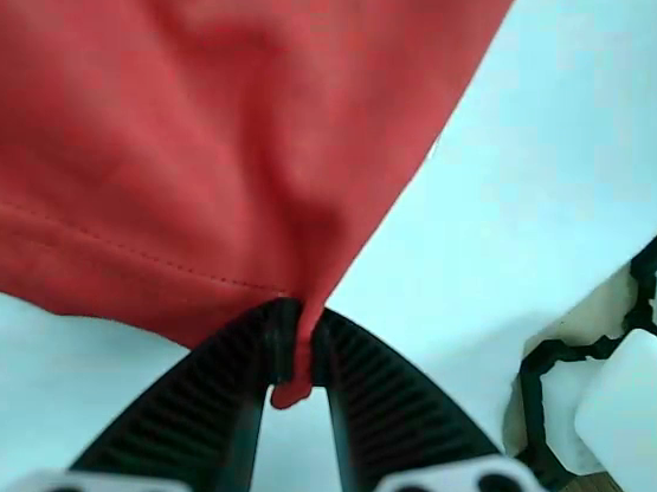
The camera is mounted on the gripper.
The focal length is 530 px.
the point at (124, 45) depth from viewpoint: 10.9 centimetres
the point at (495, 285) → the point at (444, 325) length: 2.2 centimetres
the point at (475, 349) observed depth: 19.6 centimetres
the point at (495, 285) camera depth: 18.3 centimetres
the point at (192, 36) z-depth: 11.5 centimetres
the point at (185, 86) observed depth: 11.8 centimetres
